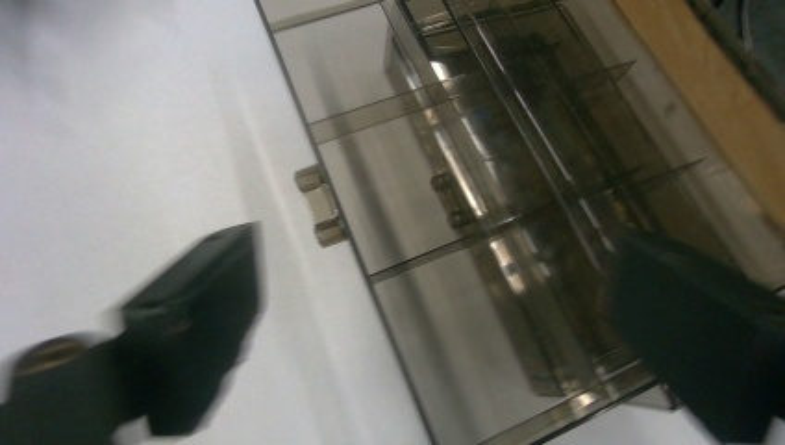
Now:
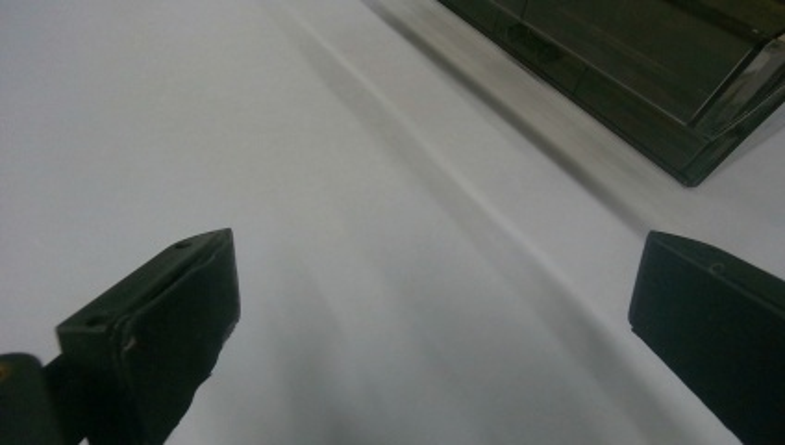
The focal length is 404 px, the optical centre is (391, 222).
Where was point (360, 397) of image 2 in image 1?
out of view
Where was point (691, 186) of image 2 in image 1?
[535, 391]
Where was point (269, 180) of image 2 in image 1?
hidden
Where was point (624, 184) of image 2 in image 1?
[476, 377]
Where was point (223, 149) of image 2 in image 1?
[136, 277]
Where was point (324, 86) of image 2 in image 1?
[244, 209]
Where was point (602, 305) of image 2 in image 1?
out of view
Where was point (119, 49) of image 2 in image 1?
[66, 128]
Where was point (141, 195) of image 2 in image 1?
[61, 320]
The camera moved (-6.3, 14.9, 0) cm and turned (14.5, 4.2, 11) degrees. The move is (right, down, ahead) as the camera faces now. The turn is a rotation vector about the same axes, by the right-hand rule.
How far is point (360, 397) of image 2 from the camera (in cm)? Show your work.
Match in image 1: out of view, so can't triangulate
Estimated depth ≈ 13.4 cm
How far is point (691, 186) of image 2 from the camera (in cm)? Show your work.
Match in image 1: (535, 391)
Lens distortion: small
Without the rotation = (535, 391) rotated by (-14.5, -4.2, -11) degrees = (564, 487)
Disparity in y = 487 - 186 = 301 px
Pixels from centre = 487 - 222 = 265 px
Depth = (focal length · move down - pixels from centre · move ahead) / disparity = (404 · 14.9 - 265 · 0) / 301 = (6019.6 - 0) / 301 = 6019.6 / 301 = 20.0 cm
